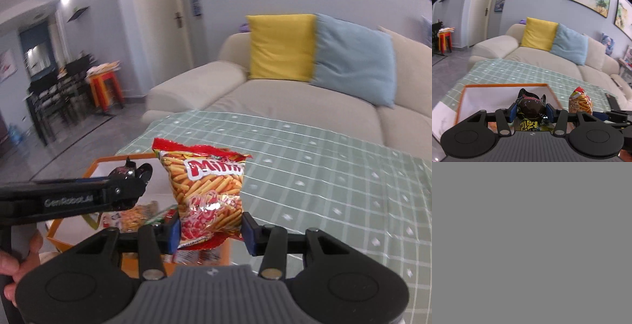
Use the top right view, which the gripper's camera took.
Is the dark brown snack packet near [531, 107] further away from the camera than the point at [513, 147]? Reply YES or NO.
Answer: YES
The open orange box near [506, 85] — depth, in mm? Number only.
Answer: 293
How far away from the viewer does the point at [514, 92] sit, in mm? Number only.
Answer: 319
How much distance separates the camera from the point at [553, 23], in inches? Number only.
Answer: 36.9
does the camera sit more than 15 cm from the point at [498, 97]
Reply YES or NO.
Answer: YES
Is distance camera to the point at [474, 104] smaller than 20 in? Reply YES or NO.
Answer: YES
